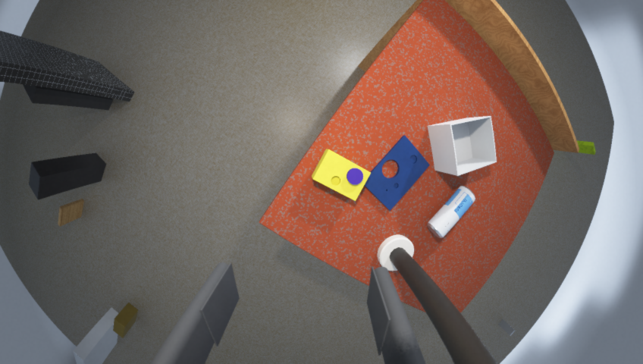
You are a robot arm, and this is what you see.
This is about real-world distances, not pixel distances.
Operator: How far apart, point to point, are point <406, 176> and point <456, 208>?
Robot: 146 millimetres
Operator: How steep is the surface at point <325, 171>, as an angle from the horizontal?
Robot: 0°
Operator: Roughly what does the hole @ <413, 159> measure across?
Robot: 19 millimetres
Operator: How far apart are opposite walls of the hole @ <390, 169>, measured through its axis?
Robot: 41 millimetres
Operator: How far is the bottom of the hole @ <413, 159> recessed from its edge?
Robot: 5 millimetres
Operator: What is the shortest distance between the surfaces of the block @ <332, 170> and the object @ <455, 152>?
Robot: 171 millimetres
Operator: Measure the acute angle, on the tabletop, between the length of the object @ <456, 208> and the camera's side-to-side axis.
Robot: 44°
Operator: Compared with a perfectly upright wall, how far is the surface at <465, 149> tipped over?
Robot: 90°
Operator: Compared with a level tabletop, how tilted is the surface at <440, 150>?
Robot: 90°
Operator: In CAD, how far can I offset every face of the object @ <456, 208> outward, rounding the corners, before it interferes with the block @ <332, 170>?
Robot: 197 millimetres
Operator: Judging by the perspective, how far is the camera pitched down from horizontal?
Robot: 78°
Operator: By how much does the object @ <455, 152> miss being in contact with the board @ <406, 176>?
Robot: 17 millimetres
